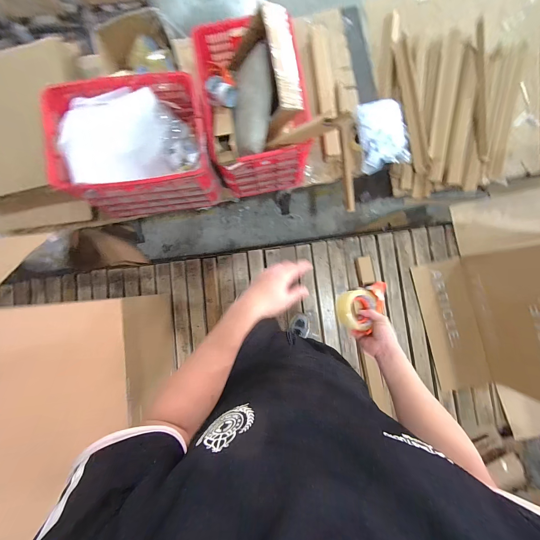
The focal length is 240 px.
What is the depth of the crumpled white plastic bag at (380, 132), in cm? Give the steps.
Edges: (370, 101), (380, 170)
Actual size ≈ 35.5 cm
Size in the image = √((380 − 370)² + (170 − 101)²) = 70 px
Distance from the camera = focal length × actual size ÷ size in the image = 240 × 35.5 ÷ 70 = 121.7 cm
